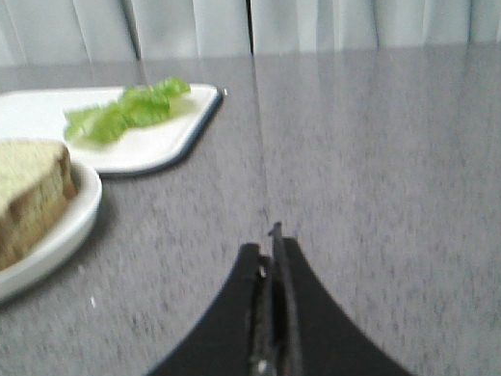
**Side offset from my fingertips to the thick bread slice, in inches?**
left: 6.4

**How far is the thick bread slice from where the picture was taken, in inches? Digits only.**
12.2

